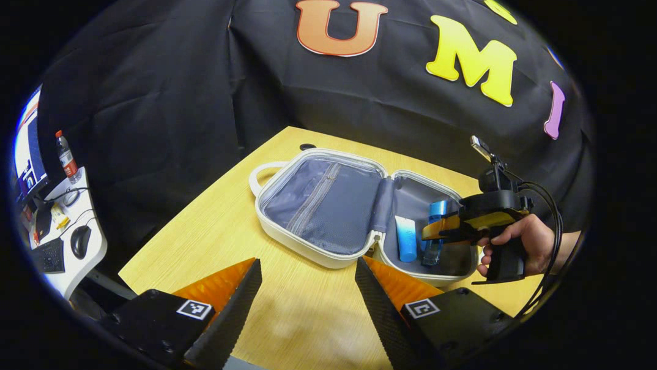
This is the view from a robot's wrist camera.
Along the viewing direction, how far away is the tabletop at pixel (289, 318), in cm? Reply in plain English. Answer: It's about 21.1 cm away.
Tell me if the suitcase at pixel (350, 214) is nearer to the camera than 24 cm. Answer: no
How far off is the tabletop at pixel (289, 318) from the suitcase at pixel (350, 214), in cm? Reply in plain English. Answer: About 21.8 cm apart.
For this photo, is the spot at pixel (319, 309) or the spot at pixel (290, 221) closer to the camera? Reply in plain English. Answer: The spot at pixel (319, 309) is closer to the camera.
